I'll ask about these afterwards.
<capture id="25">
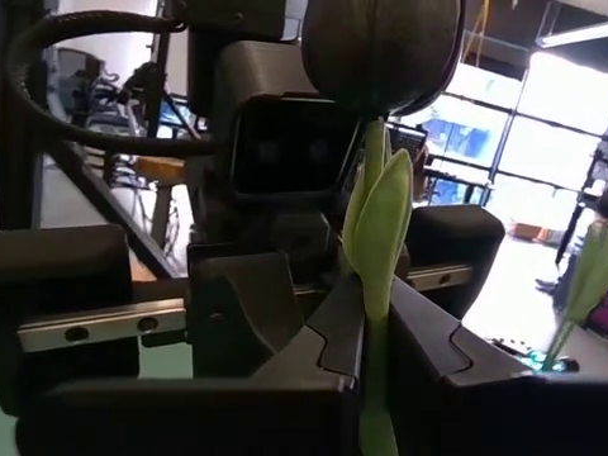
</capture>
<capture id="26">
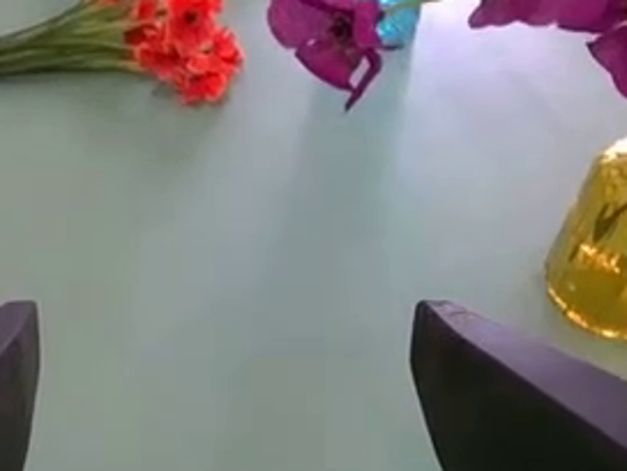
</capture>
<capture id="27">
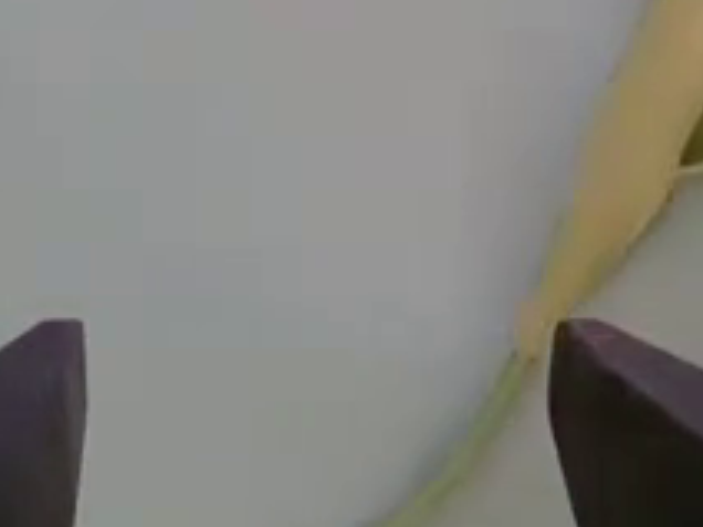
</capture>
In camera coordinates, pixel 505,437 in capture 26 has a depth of 9.1 centimetres.
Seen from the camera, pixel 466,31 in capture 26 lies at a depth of 51.4 centimetres.
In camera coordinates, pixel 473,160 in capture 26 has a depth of 43.8 centimetres.
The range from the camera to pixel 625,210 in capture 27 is 19.9 centimetres.
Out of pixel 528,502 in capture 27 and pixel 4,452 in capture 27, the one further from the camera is pixel 528,502 in capture 27.
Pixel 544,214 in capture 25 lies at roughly 425.9 centimetres from the camera.
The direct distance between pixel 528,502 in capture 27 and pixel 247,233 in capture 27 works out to 7.7 centimetres.
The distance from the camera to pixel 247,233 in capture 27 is 22.7 centimetres.
